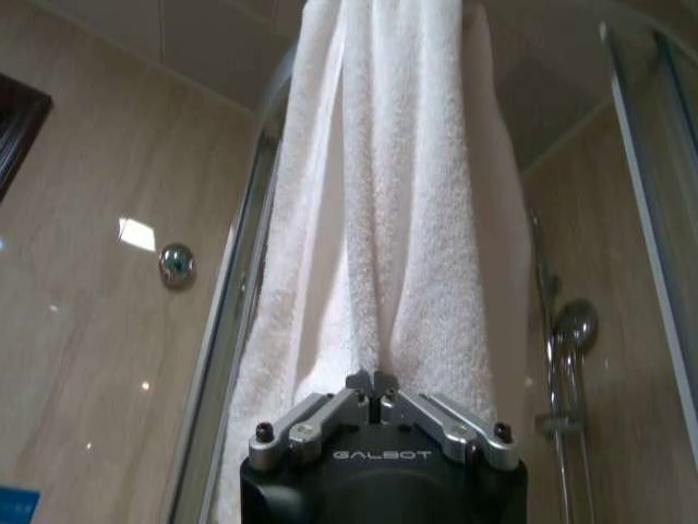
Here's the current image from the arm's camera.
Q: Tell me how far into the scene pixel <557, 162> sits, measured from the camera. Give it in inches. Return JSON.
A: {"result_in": 43.8}
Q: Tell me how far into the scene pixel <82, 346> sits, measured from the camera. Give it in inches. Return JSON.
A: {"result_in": 31.5}
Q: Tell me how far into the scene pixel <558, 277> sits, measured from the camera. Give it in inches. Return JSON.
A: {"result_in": 40.3}
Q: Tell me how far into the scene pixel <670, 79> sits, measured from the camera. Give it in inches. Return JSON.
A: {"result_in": 18.0}
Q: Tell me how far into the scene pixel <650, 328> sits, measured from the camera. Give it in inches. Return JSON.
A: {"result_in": 31.0}
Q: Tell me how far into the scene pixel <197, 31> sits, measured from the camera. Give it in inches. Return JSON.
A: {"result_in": 39.0}
